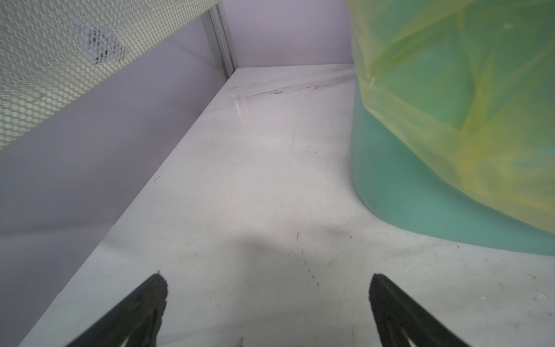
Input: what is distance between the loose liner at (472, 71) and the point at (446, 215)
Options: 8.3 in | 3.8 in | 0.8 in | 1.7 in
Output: 3.8 in
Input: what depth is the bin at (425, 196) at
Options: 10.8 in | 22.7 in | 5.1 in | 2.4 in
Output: 5.1 in
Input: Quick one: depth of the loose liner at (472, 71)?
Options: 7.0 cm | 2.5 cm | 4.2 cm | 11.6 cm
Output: 7.0 cm
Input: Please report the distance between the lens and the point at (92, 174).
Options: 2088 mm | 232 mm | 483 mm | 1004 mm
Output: 232 mm
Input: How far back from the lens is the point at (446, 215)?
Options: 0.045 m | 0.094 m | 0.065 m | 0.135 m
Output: 0.135 m
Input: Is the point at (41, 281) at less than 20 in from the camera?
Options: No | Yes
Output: Yes
